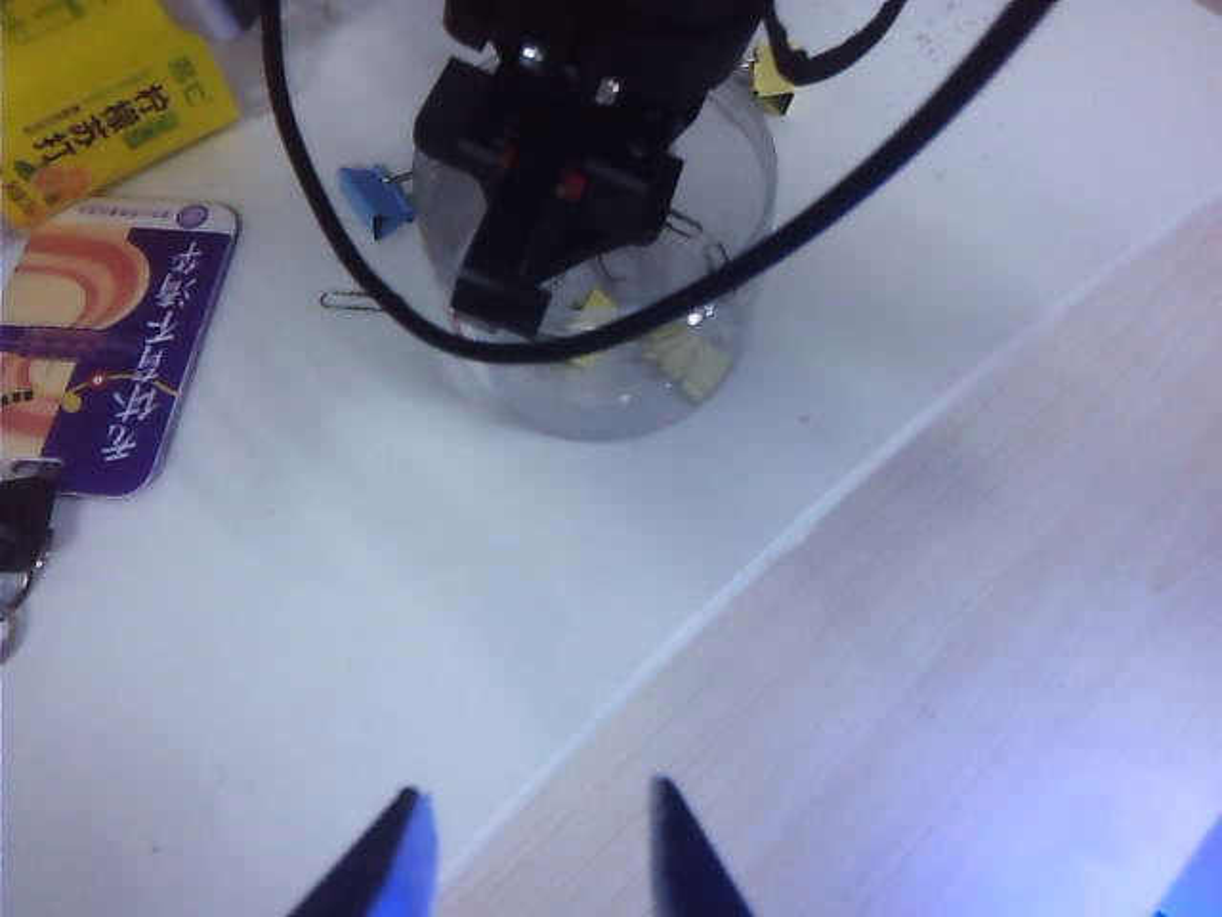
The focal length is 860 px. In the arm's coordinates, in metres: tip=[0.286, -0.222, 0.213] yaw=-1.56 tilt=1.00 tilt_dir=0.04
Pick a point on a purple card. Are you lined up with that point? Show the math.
Purple card: pixel (115, 344)
Spot straight below the gripper: (615, 888)
Offset right in the picture ≈ -0.161 m
Offset up in the picture ≈ 0.151 m
Picture right, in the arm's axes = (cos(yaw), sin(yaw)) = (cos(-1.56), sin(-1.56)) = (0.011, -1.000)
Picture up, in the arm's axes = (-sin(yaw), cos(yaw)) = (1.000, 0.011)
Move = offset right · picture right + offset up · picture up = -0.161 · (0.011, -1.000) + 0.151 · (1.000, 0.011) = (0.149, 0.163) m
Goal = tip + move = (0.286, -0.222) + (0.149, 0.163) = (0.435, -0.059) m
Distance to move = √(0.149² + 0.163²) = 0.221 m
Lined up (within 0.02 m)? 0.221 ≥ 0.02, so no
